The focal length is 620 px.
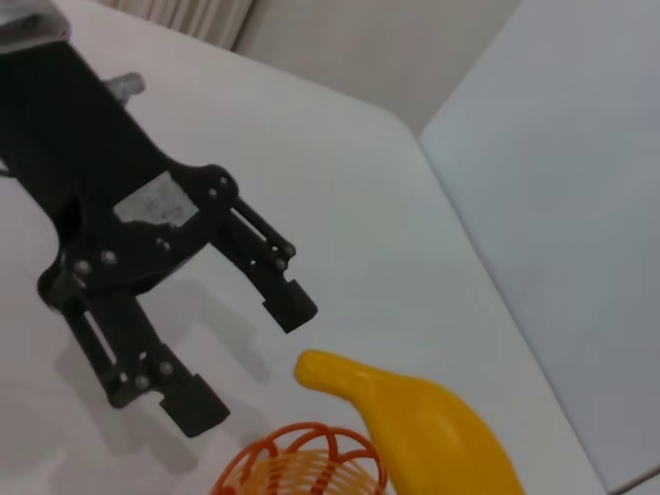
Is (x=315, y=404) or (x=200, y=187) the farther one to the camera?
(x=315, y=404)

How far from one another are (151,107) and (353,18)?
2.403 ft

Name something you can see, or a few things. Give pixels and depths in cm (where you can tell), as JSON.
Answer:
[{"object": "basket", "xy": [300, 469], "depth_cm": 27.5}, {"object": "banana", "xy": [433, 434]}]

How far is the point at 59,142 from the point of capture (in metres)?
0.206

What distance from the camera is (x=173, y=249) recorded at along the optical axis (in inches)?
8.44

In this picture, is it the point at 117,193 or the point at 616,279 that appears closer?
the point at 117,193

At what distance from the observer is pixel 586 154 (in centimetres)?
49.3

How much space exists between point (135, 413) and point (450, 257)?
0.975ft

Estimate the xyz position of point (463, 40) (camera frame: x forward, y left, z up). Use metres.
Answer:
(0.809, -0.163, 0.268)

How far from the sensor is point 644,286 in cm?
43.3

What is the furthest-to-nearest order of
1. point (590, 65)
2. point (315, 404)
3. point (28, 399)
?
point (590, 65) → point (315, 404) → point (28, 399)

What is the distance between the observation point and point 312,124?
1.771 ft

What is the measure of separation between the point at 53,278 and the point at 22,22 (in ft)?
0.280

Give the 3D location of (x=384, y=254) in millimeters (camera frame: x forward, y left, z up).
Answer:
(460, -35, -4)

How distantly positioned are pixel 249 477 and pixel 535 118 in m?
0.410

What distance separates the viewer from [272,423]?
31.0 cm

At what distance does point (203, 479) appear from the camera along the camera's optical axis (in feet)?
0.898

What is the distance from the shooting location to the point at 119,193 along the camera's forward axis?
211 millimetres
